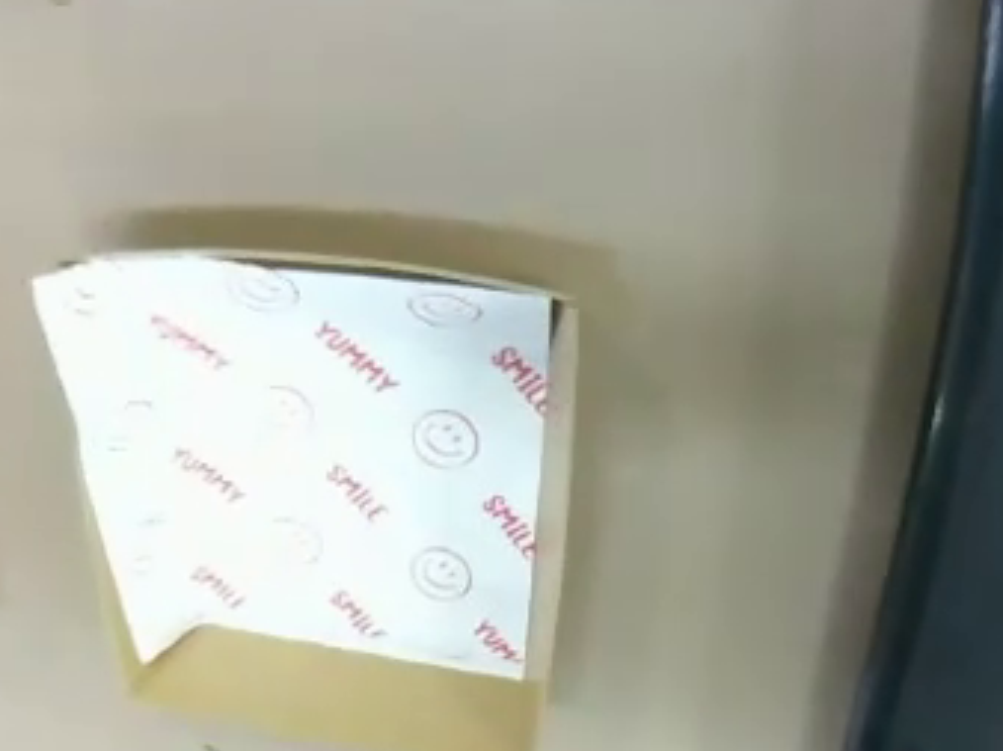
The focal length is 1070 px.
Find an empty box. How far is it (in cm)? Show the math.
Location: (339, 485)
Endpoints: (85, 490), (565, 522)
Span in the image = √((565 − 85)² + (522 − 490)²) = 481 px
Physical span ≈ 13.2 cm
Distance = focal length × physical span ÷ span in the image = 1070 × 13.2 ÷ 481 = 29.4 cm
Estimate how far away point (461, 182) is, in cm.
24.9
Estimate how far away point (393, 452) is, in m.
0.289
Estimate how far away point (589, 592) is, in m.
0.300
